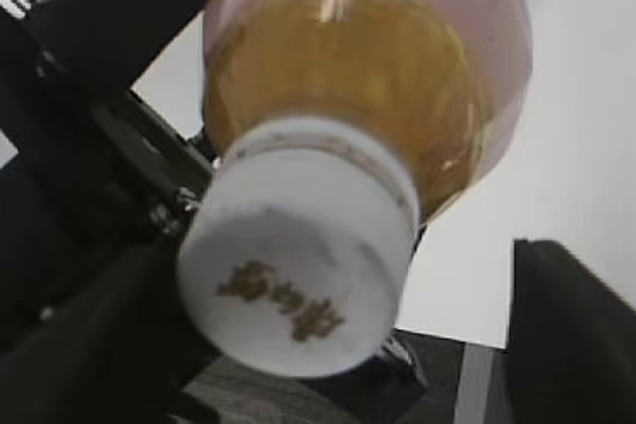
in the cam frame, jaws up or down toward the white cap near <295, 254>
up
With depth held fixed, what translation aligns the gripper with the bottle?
right by 0.5 centimetres, then up by 3.7 centimetres
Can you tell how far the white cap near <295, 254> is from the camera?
9.8 centimetres
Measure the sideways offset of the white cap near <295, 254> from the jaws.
left by 0.5 centimetres
